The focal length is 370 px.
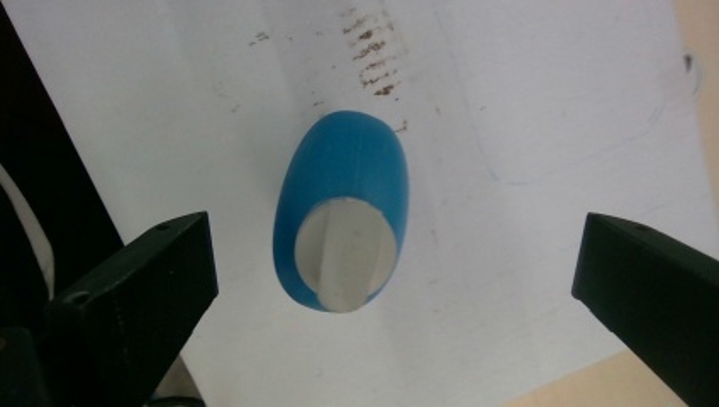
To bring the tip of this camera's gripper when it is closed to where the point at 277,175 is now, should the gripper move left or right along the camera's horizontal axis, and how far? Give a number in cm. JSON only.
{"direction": "left", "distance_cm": 7.5}

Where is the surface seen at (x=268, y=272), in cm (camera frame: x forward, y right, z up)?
(30.6, -7.5, -5.8)

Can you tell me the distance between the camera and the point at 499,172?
0.319 m

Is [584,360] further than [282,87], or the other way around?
[584,360]

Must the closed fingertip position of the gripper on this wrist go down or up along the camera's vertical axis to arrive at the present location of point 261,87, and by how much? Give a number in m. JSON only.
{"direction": "up", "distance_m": 0.097}

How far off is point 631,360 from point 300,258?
1.309 feet

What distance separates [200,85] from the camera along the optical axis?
28.2cm

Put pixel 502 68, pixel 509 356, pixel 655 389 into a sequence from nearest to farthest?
pixel 502 68
pixel 509 356
pixel 655 389

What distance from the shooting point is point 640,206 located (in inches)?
13.29

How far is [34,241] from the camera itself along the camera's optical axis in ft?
1.170

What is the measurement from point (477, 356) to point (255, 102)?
296mm

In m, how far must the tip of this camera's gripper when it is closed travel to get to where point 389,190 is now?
0.031

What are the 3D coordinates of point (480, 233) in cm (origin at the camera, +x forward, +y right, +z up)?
(32.4, 10.7, -2.7)

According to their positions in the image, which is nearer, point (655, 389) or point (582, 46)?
point (582, 46)

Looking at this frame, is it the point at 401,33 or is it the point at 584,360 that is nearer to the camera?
the point at 401,33

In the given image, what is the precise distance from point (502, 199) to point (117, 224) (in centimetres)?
31.8

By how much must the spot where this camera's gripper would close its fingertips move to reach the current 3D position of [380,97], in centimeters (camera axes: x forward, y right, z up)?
(18.6, 0.9, 9.2)

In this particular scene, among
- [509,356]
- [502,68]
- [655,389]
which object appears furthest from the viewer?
[655,389]

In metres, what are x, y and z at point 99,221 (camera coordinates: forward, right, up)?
(0.381, -0.271, -0.019)

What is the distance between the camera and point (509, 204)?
0.323 metres

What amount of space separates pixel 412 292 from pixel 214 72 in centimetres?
24.2

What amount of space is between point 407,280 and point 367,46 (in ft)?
0.648

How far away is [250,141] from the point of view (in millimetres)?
292

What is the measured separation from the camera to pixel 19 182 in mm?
361

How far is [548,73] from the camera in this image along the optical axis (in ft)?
1.024

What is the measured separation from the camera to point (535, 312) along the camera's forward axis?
340mm

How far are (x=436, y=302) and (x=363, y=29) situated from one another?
238mm
